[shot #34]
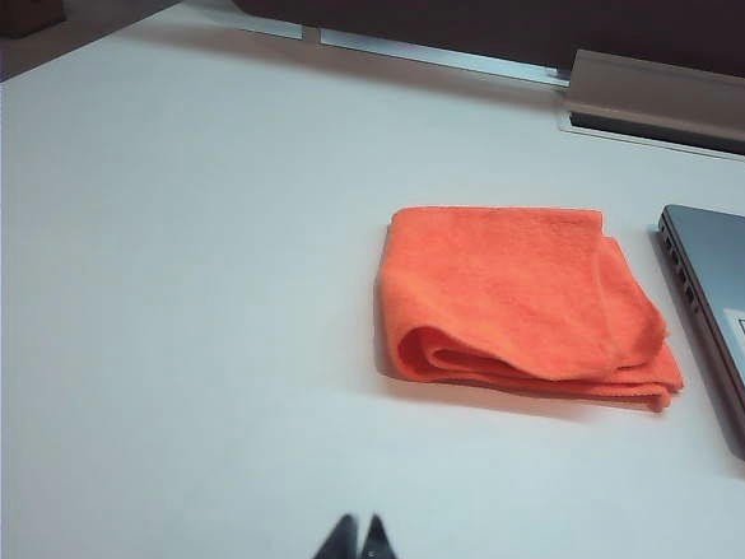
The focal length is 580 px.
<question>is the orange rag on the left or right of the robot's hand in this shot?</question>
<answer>right</answer>
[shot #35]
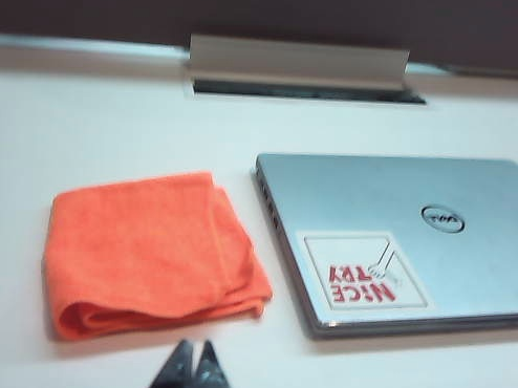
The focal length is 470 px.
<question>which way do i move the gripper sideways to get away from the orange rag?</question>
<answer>right</answer>
